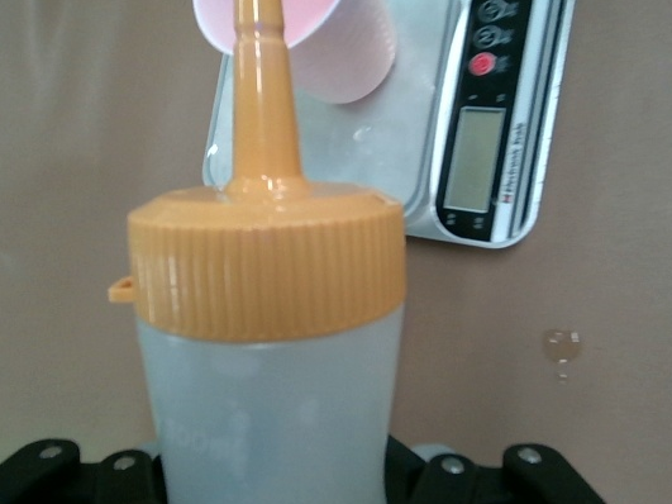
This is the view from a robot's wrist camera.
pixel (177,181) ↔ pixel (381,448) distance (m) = 0.301
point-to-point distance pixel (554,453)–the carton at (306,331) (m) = carton not found
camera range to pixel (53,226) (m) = 0.426
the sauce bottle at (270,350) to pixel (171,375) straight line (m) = 0.019
